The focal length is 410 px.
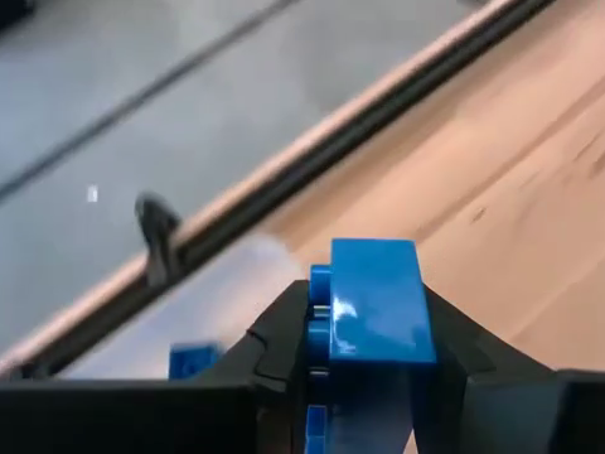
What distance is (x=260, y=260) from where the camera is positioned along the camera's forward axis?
0.909 ft

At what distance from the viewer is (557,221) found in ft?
0.924

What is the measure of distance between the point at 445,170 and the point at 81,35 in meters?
2.303

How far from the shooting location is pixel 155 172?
1595mm

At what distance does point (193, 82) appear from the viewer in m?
1.765

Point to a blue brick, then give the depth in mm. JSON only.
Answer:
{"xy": [377, 303], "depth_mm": 81}

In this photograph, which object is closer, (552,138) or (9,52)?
(552,138)

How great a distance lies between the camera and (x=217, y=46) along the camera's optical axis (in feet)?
6.008

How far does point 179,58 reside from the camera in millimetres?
1840

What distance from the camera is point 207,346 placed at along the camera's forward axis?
0.285 meters

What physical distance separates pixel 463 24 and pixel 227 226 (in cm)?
28.0

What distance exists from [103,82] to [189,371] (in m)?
1.954

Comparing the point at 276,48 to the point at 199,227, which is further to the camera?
the point at 276,48

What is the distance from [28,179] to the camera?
5.639 ft

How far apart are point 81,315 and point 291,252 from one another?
0.166 metres

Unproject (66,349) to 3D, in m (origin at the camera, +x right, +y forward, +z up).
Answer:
(-0.176, 0.308, -0.092)

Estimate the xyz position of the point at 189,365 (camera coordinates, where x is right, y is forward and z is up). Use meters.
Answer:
(-0.074, 0.268, -0.090)

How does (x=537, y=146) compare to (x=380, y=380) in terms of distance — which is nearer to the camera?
(x=380, y=380)
